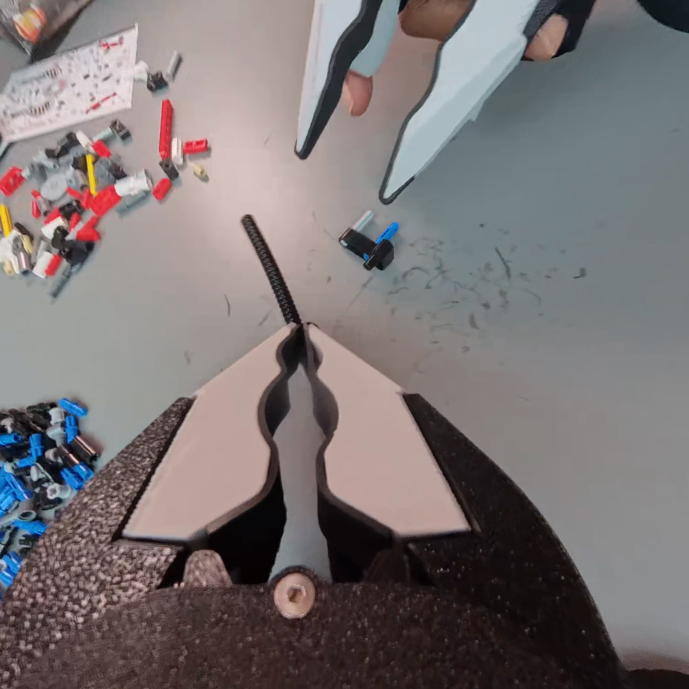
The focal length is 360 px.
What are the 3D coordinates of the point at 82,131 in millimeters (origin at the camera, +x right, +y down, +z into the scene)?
(-209, -167, 276)

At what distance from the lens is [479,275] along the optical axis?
0.181 meters

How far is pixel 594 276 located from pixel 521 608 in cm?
16.0

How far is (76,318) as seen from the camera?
209mm

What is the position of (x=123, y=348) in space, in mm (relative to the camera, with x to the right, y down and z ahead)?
(-129, 4, 195)

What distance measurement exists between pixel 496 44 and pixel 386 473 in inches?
5.74

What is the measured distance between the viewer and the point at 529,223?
188mm

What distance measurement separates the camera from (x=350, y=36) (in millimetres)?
146

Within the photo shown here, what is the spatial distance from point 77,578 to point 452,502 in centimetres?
6.6

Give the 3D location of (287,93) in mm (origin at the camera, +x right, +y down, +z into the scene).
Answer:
(-41, -170, 253)

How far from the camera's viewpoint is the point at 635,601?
0.411ft

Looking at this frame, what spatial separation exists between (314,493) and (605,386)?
0.127 meters

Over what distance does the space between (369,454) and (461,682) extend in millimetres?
41

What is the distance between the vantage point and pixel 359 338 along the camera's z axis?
0.177 metres

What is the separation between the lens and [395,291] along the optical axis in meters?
0.184

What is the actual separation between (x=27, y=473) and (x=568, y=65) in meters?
0.367

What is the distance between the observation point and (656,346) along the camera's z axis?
0.157 metres

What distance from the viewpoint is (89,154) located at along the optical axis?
25.8cm
